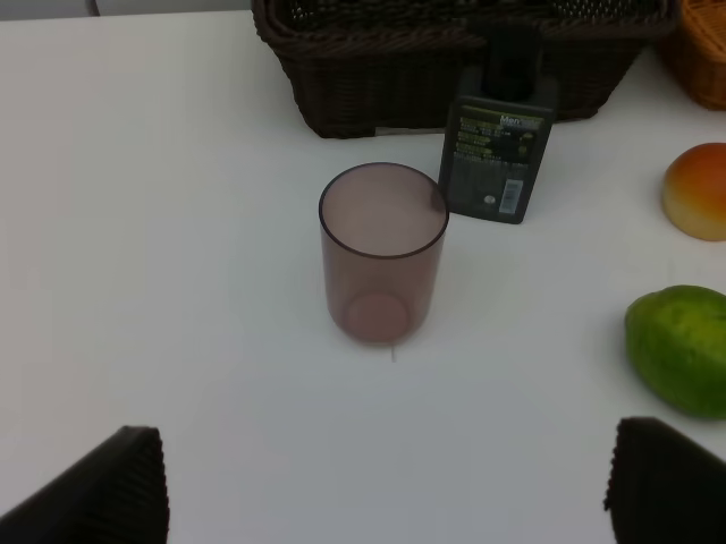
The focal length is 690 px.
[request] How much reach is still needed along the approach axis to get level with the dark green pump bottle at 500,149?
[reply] 32.6 cm.
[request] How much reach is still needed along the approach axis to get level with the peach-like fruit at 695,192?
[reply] 34.7 cm.
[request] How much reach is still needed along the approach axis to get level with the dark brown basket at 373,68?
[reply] 38.3 cm.
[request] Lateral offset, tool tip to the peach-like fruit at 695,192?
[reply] Right by 21.7 cm.
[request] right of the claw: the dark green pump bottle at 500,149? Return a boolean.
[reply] True
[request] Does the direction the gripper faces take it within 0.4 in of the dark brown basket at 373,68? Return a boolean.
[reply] False
